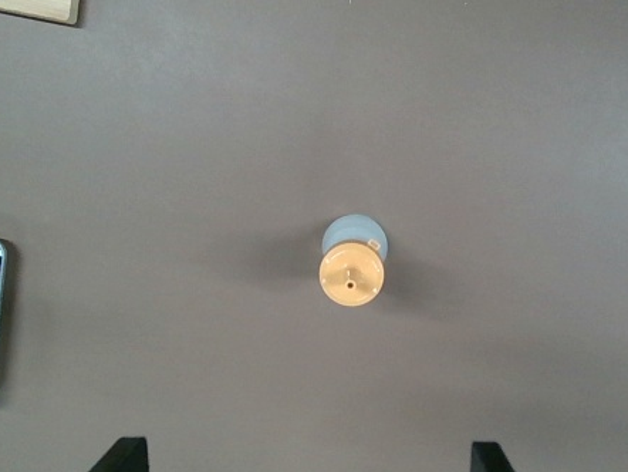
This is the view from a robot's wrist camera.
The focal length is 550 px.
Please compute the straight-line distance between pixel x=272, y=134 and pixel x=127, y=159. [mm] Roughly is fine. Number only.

161

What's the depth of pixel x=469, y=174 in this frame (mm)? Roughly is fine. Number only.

581

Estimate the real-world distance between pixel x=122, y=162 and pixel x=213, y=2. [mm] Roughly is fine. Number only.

195

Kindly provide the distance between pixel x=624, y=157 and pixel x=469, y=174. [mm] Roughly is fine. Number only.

165

